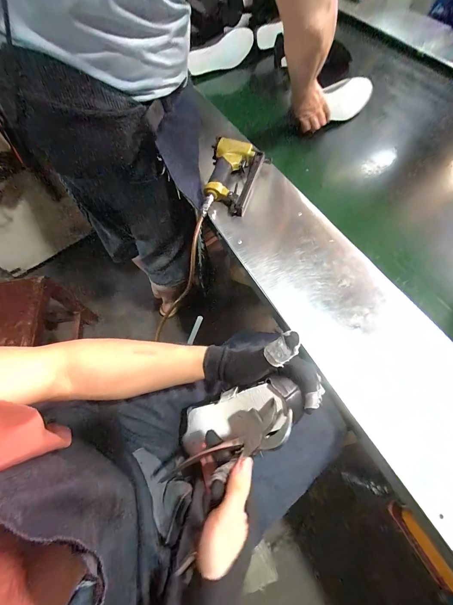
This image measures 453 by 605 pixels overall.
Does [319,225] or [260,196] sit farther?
[260,196]

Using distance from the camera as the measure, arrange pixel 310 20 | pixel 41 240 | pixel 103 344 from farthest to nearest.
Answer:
pixel 41 240 > pixel 310 20 > pixel 103 344

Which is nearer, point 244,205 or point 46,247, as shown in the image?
point 244,205

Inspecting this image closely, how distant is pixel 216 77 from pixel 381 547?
5.779 ft

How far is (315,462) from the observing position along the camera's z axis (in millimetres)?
397

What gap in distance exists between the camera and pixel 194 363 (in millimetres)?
350

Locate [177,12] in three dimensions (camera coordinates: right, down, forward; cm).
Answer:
(-7.2, -42.3, 38.0)

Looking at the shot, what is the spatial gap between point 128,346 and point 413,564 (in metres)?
1.159

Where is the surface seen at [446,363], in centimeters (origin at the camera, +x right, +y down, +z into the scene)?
(36.8, 10.2, 43.4)

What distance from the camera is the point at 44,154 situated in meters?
0.783

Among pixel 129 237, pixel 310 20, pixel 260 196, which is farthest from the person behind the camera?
pixel 129 237

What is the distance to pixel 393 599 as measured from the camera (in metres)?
0.810

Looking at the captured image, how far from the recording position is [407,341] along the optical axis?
45.8 centimetres

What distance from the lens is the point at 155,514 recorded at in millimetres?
368

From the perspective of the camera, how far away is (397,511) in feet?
2.949

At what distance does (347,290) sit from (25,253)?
1332 mm

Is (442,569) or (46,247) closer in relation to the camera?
(442,569)

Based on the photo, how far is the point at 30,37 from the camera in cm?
37.4

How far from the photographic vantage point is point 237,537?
24.2 cm

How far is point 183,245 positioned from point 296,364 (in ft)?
1.830

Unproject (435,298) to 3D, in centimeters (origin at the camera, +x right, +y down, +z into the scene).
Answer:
(42.3, -0.8, 52.6)

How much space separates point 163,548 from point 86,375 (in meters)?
0.255

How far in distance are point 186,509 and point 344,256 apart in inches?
20.36
